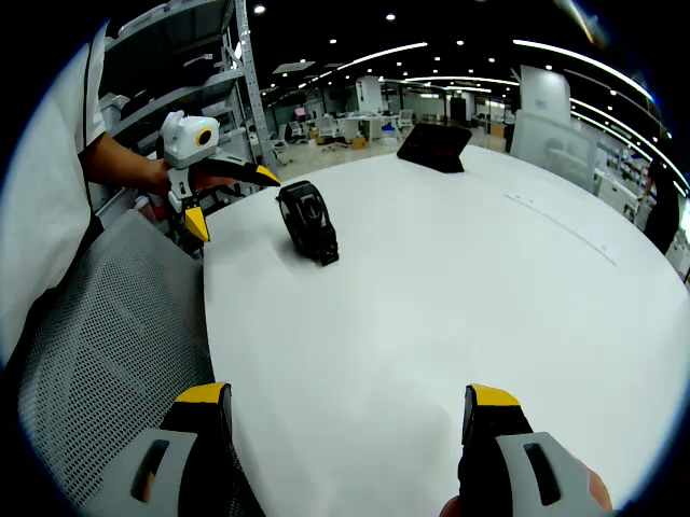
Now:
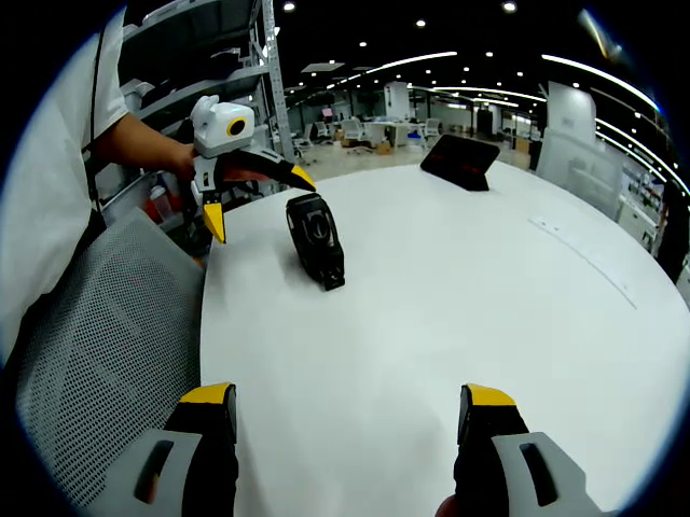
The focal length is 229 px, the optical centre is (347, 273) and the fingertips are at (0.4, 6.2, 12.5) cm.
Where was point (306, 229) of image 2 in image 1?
[301, 211]
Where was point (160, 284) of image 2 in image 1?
[160, 281]
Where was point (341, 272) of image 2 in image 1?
[334, 248]
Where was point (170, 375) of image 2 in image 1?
[178, 368]
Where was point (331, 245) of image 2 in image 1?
[323, 224]
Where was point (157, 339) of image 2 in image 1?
[162, 334]
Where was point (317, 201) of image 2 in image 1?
[308, 187]
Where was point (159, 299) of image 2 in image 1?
[161, 296]
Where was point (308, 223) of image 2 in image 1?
[302, 205]
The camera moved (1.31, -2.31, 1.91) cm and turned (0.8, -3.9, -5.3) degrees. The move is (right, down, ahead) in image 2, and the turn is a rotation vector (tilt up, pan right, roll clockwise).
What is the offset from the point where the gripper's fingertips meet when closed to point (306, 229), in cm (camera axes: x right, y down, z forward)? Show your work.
Match in image 1: (301, 211)
Lens distortion: too large to triangulate
Depth by eye ≈ 23.1 cm
Right of the camera ≈ -4.3 cm
Down from the camera ≈ -4.5 cm
From the fingertips = (right, down, depth) - fingertips = (-4.3, -4.5, 23.1) - (0.4, 6.2, 12.5) = (-4.7, -10.7, 10.6) cm
Between the fingers? no
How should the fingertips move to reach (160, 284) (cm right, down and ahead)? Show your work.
Match in image 1: (160, 281)
Lens distortion: too large to triangulate
Depth by eye ≈ 21.4 cm
Right of the camera ≈ -23.4 cm
Down from the camera ≈ 1.4 cm
From the fingertips = (right, down, depth) - fingertips = (-23.4, 1.4, 21.4) - (0.4, 6.2, 12.5) = (-23.8, -4.8, 8.9) cm
Between the fingers? no
